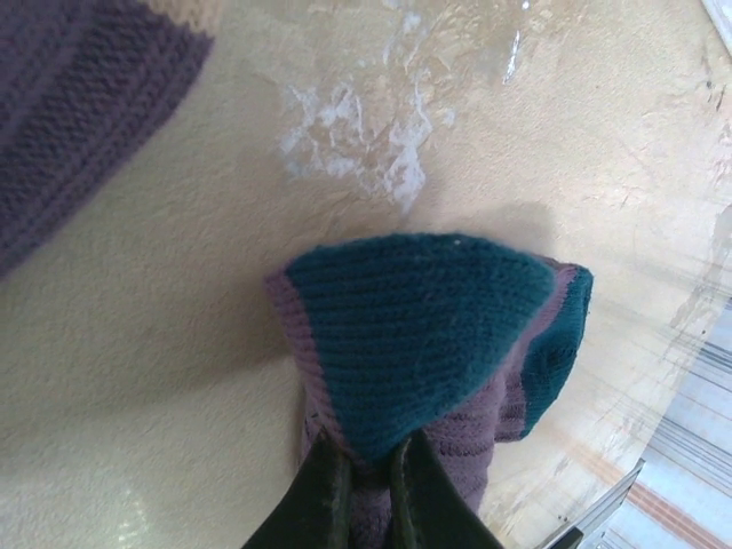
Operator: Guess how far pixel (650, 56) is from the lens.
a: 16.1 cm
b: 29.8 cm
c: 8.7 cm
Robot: a: 16.1 cm
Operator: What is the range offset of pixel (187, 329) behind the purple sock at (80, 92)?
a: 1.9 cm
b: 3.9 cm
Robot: b: 3.9 cm
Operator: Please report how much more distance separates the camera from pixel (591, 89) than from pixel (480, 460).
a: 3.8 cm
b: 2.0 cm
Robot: a: 3.8 cm
